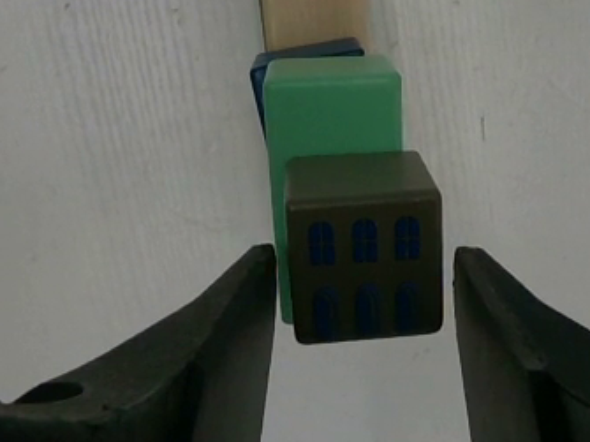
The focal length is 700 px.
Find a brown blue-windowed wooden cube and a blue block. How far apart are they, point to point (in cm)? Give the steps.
Brown blue-windowed wooden cube: pixel (360, 212), depth ≈ 12.6 cm
Blue block: pixel (353, 43), depth ≈ 19.5 cm
Gap across the image ≈ 4.3 cm
Depth gap = 19.5 − 12.6 = 6.9 cm
Total distance = √(gap across the image² + depth gap²) = √(4.3² + 6.9²) = 8.1 cm
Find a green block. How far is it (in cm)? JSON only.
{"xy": [330, 106], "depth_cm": 14.8}
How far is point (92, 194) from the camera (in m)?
0.250
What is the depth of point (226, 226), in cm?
25.8
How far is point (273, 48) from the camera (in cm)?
20.0
